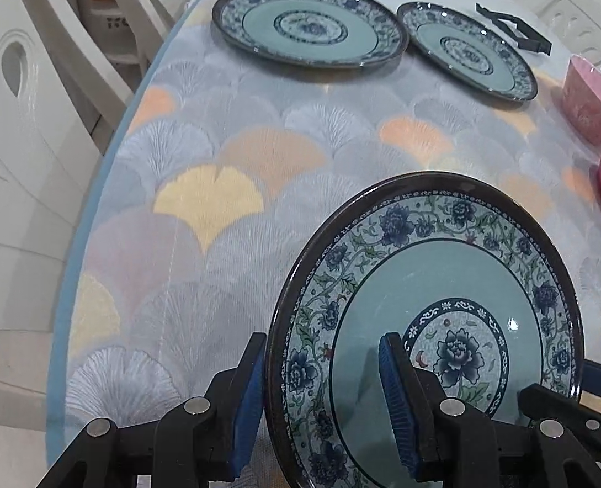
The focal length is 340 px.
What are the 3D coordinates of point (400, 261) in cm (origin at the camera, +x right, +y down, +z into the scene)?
(4.2, 0.7, 13.8)

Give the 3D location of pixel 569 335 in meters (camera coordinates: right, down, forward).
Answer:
(0.148, 0.050, 0.139)

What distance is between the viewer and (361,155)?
0.20 meters

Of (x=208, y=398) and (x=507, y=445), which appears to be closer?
(x=507, y=445)

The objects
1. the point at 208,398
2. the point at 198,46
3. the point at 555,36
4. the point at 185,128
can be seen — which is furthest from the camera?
the point at 555,36

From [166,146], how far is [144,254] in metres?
0.07

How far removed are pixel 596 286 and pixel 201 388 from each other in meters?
0.29

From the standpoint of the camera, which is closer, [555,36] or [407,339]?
[407,339]

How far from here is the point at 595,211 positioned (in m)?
0.23

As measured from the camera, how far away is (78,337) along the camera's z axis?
0.13 m

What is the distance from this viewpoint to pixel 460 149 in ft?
0.73

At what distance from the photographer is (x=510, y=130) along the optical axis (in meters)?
0.25

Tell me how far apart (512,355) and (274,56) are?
0.24 m

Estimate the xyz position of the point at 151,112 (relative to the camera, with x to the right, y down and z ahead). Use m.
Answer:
(-0.095, -0.083, 0.189)

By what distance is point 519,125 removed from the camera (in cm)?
26.1

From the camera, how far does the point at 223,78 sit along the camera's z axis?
215 millimetres

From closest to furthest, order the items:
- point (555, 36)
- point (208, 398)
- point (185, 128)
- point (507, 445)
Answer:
point (507, 445), point (208, 398), point (185, 128), point (555, 36)

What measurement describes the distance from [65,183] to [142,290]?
0.21m

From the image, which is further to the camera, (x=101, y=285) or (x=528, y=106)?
(x=528, y=106)

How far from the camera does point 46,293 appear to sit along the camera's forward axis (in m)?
0.23

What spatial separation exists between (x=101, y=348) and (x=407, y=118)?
0.779 feet

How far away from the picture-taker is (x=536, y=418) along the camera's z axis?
4.71 inches

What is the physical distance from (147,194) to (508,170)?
25.2 centimetres
